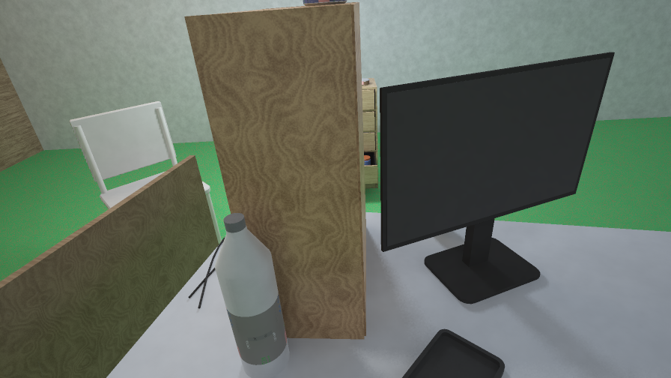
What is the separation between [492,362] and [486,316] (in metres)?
0.11

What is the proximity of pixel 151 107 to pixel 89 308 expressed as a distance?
1.35 m

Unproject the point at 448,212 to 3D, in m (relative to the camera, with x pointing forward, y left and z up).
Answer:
(0.732, -0.230, -0.048)

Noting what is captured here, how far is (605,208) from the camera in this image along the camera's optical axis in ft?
7.38

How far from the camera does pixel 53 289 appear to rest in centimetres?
74.0

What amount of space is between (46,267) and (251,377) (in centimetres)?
47.8

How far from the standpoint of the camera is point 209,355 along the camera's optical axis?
0.69m

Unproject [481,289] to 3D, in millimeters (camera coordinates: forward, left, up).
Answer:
(782, -318, -218)

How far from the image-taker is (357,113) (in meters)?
0.50

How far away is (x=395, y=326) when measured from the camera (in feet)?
2.36

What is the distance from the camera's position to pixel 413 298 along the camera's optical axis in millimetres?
785

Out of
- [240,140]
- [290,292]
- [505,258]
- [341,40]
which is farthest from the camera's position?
[505,258]

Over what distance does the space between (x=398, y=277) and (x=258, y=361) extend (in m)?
0.37

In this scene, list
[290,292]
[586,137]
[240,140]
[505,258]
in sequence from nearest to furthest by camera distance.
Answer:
1. [240,140]
2. [290,292]
3. [586,137]
4. [505,258]

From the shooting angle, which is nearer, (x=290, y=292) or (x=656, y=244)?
(x=290, y=292)

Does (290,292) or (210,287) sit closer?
(290,292)

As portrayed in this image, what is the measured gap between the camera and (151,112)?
1909 millimetres

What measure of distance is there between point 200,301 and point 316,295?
31.9 centimetres

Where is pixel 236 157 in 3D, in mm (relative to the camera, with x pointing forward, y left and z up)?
(536, 148, 48)

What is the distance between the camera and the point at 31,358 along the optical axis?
2.309 ft

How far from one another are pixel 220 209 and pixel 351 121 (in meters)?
2.25

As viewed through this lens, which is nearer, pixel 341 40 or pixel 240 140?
pixel 341 40

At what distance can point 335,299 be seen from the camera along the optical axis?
0.66 m
